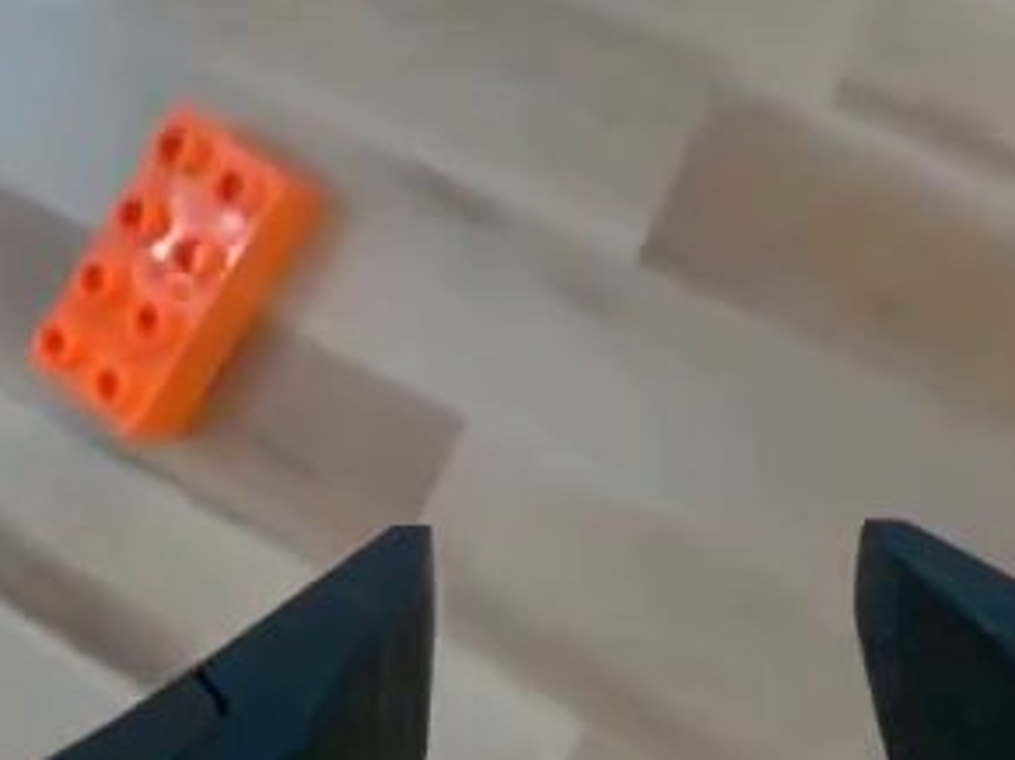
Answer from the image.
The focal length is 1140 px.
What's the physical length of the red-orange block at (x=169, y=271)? 6 centimetres
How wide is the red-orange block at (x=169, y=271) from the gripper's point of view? 4 centimetres
